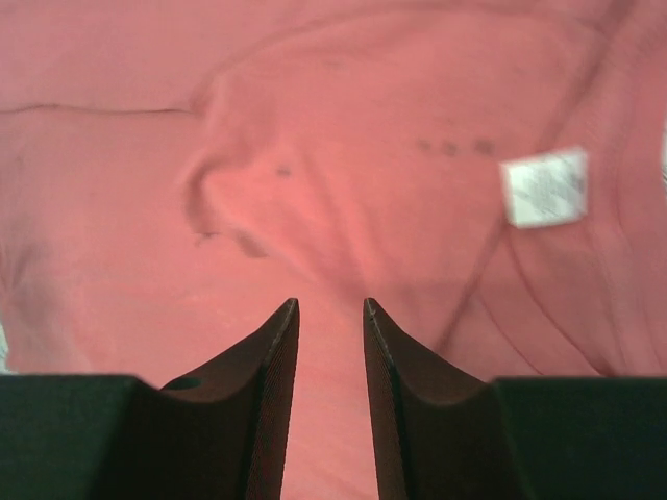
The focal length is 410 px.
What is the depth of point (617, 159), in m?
0.158
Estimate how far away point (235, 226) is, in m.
0.268
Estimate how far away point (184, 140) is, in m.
0.279
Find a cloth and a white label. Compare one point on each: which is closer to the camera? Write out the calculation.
Cloth: at (214, 160), depth ~ 26.8 cm
White label: at (545, 184), depth ~ 15.7 cm
Depths: 15.7 < 26.8
Closer to the camera: white label
